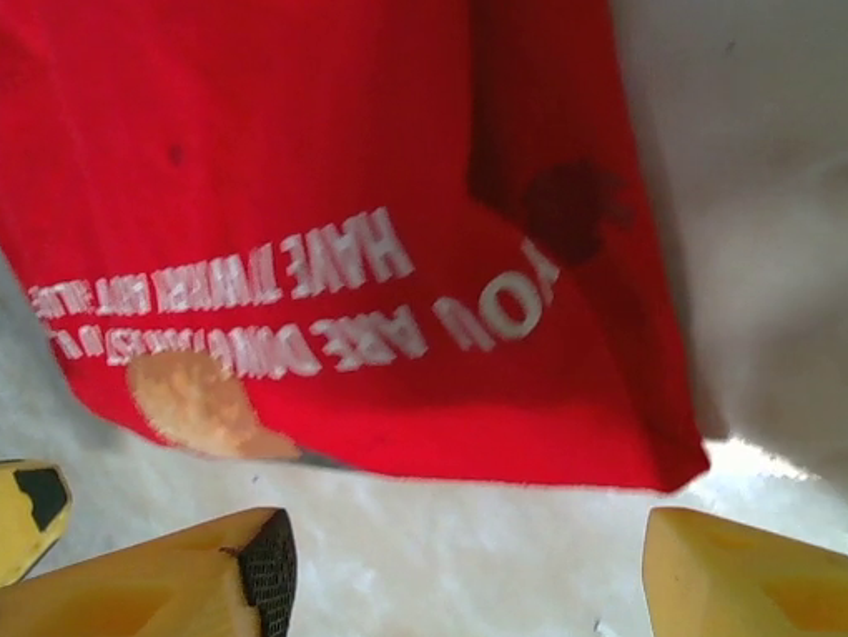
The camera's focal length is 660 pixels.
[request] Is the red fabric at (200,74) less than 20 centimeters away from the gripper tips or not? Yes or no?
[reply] Yes.
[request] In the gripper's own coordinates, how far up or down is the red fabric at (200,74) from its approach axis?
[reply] Up by 5.7 centimeters.
